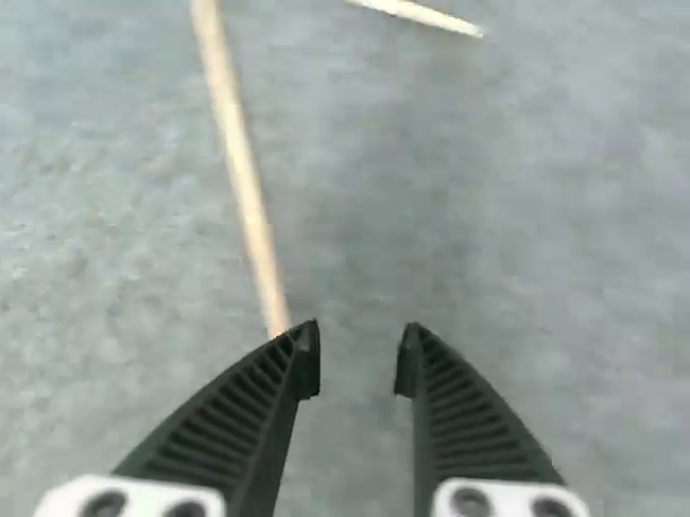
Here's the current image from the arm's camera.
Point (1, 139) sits 185 mm from the camera.
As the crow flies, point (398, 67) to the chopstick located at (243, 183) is 70 mm.
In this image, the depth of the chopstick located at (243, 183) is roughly 172 mm.
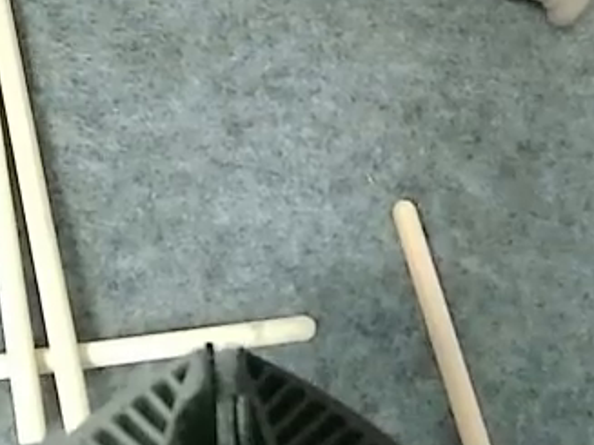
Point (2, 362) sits 176 mm from the camera.
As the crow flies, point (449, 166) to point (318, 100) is 36 mm.
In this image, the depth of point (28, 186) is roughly 188 mm.
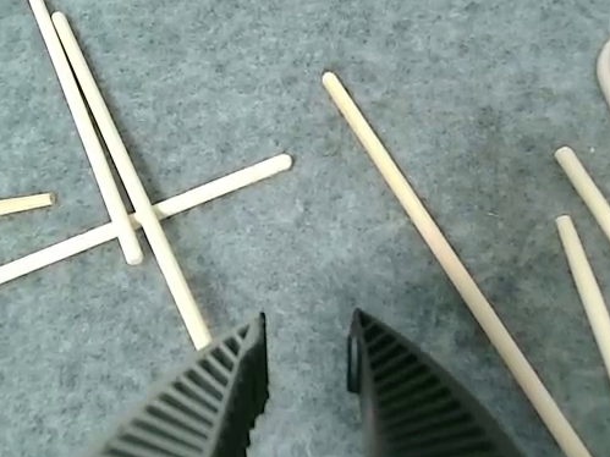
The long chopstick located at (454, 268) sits 171 mm from the camera.
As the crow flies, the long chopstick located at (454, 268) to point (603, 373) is 51 mm.
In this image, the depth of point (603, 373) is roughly 158 mm.
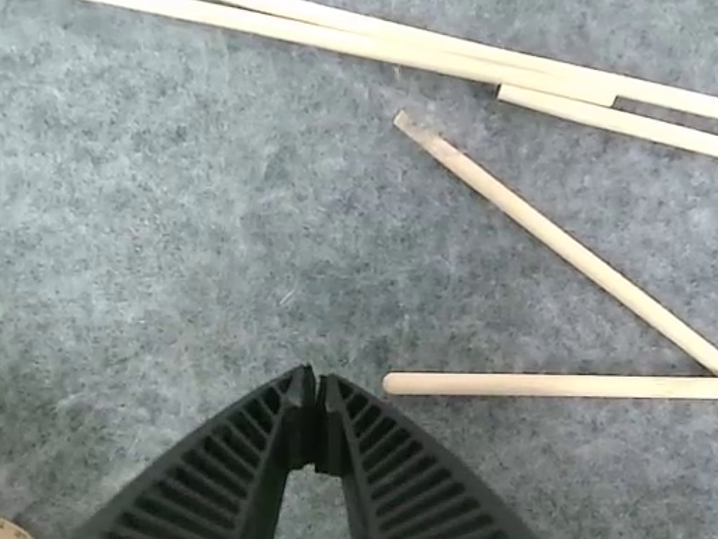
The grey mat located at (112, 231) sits 172 mm from the camera.
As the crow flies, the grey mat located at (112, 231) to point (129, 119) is 32 mm.
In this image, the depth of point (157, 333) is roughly 167 mm.
